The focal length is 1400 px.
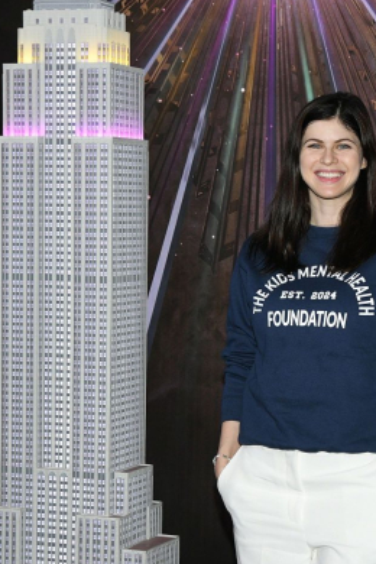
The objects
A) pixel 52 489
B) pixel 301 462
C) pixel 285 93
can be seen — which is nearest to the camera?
pixel 301 462

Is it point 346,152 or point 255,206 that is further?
point 255,206

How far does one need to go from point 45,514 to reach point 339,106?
1.18 m

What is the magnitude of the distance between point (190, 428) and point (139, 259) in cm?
117

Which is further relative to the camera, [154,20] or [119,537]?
[154,20]

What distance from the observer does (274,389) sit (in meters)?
2.79

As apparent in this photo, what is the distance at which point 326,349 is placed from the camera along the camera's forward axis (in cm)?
276

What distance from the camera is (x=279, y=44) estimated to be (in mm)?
4310

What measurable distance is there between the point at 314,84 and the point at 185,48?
17.2 inches

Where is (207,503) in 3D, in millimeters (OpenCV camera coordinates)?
(61, 698, 4389)

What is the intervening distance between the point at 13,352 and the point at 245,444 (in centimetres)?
73

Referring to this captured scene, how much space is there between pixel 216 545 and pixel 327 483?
174 cm

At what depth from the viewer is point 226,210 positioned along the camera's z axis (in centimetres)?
438

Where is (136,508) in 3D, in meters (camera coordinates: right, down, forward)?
(-0.12, 0.53, 3.26)

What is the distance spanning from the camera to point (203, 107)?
440cm

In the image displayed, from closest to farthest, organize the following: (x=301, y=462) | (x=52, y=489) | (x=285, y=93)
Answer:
(x=301, y=462), (x=52, y=489), (x=285, y=93)

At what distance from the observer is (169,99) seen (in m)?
4.44

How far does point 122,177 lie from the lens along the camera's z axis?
3.25 m

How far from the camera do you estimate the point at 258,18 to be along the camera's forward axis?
4.34m

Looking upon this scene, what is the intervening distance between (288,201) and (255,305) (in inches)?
8.7

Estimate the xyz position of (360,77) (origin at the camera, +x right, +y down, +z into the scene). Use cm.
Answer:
(51, -61, 421)

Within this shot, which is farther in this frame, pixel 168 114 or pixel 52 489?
pixel 168 114

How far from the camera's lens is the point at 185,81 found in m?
4.42
